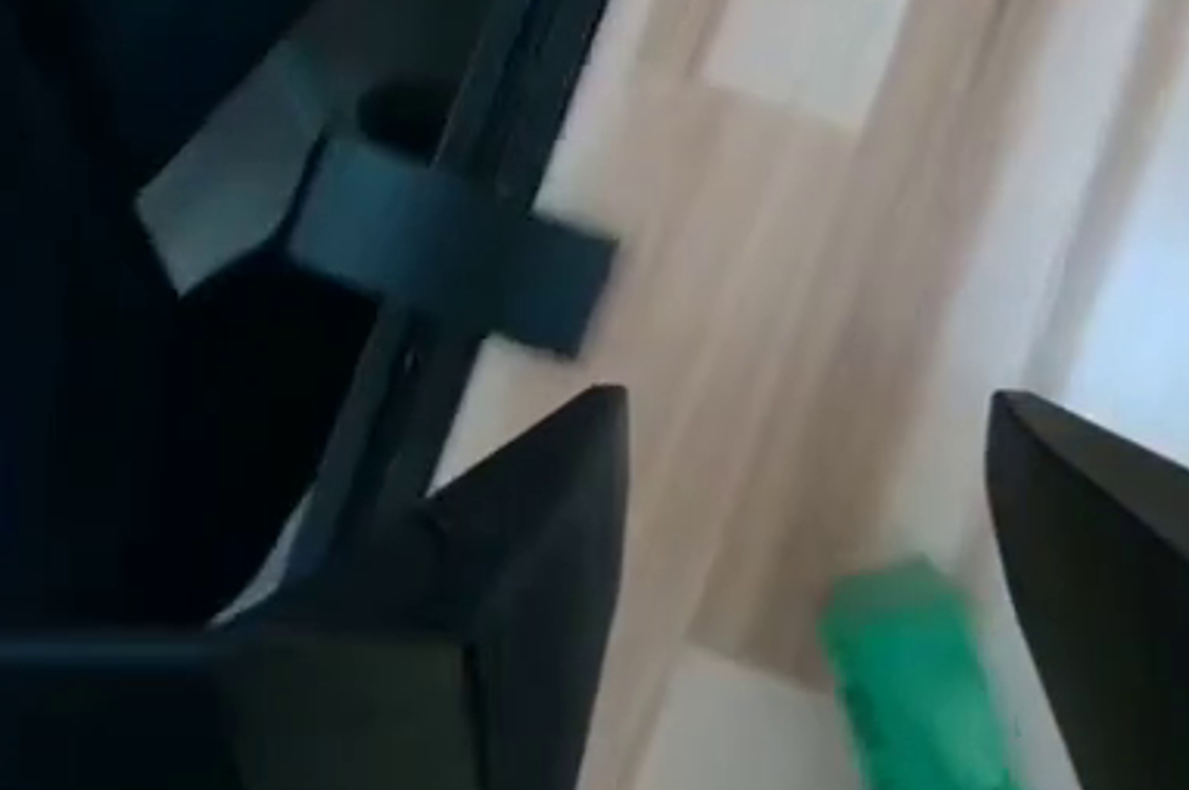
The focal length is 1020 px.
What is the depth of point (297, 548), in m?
0.191
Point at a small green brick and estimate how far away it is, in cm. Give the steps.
Position in the image: (897, 642)
Edge pixels: (848, 718), (986, 678)
Size in pixels = √((986 - 848)² + (718 - 678)²) = 144 px
Real size ≈ 2.3 cm
Distance from the camera = focal length · real size / size in pixels = 1020 · 2.3 / 144 = 16.3 cm
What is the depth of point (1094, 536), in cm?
8.1
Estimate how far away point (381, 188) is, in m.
0.186
